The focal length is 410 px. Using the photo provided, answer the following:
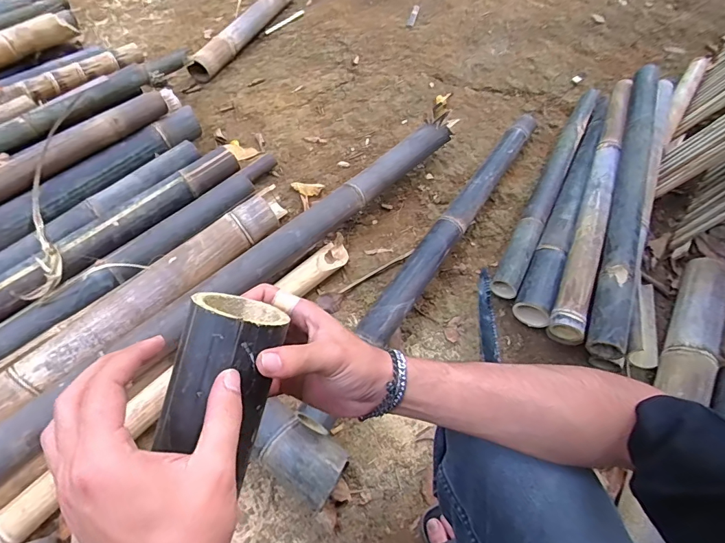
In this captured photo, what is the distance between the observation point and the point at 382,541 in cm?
68.9

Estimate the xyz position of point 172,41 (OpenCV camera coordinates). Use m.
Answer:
(-0.836, -1.015, 1.799)

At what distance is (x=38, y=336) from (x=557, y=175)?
1.268 m

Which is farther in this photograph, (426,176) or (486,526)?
(426,176)

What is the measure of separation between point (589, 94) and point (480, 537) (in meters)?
1.373

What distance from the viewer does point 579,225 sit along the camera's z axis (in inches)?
36.66

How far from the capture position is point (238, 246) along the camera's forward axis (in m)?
0.954

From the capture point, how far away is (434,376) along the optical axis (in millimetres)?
328

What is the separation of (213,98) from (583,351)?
1399 mm

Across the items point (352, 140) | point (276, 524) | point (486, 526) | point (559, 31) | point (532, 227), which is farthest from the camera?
point (559, 31)

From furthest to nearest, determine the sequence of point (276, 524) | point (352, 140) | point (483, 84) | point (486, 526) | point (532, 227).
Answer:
point (483, 84), point (352, 140), point (532, 227), point (276, 524), point (486, 526)

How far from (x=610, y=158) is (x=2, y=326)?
1412 mm

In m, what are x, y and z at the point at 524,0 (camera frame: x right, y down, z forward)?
(0.752, -1.258, 1.891)

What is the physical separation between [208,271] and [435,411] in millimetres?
721

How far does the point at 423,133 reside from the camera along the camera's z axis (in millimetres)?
1047

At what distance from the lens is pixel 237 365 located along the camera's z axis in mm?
257

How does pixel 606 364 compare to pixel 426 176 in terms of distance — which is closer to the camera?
pixel 606 364

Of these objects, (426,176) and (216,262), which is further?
(426,176)

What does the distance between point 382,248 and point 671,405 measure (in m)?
0.741

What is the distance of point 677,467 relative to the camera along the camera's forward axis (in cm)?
28.6

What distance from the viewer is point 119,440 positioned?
20.1 centimetres

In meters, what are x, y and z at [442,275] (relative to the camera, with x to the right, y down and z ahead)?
(0.192, 0.011, 0.979)

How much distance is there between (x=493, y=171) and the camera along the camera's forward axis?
41.53 inches
